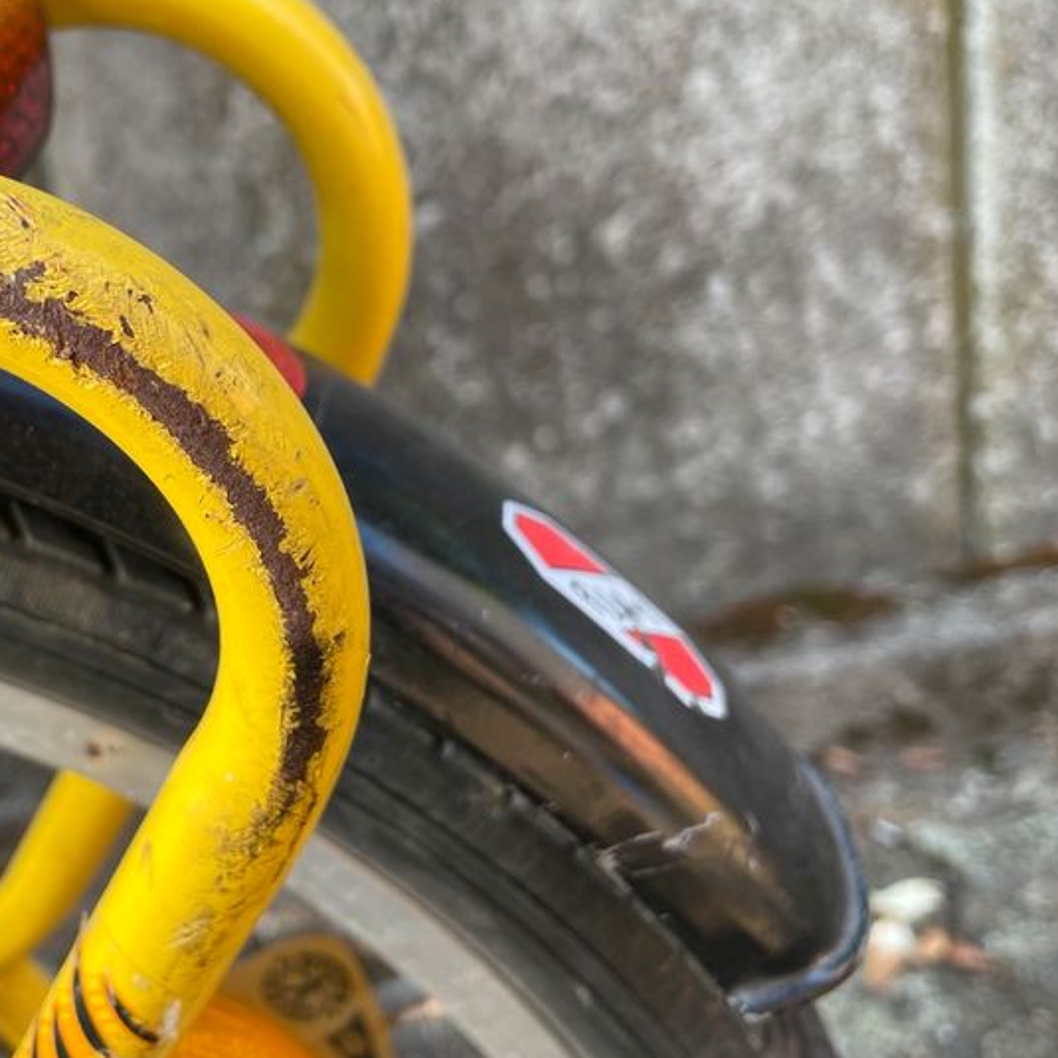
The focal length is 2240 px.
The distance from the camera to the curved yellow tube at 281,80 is 46.0 cm.
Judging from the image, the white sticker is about 5.9 cm long.
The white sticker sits 43.2 cm from the camera.
